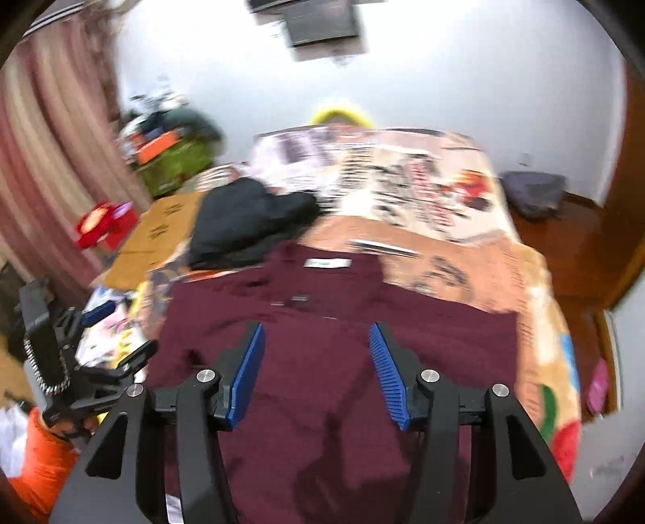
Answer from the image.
**Question:** How far is the spot at [381, 191] from where the picture was taken? I need it in centimetres. No need to be exact. Don't use digits.
**Answer:** Fifty-four centimetres

**Question:** Find the bed and give the pixel.
**Answer:** [464, 250]

**Question:** Tell me the distance from the camera to the spot at [158, 398]. I need it in centimetres. No need to be exact. Don't use digits.
**Answer:** Six centimetres

**Question:** Tell me the distance from the viewpoint to the maroon shirt at [323, 403]. I need it in centimetres. No need to be exact. Don't use digits.
**Answer:** Twenty-five centimetres

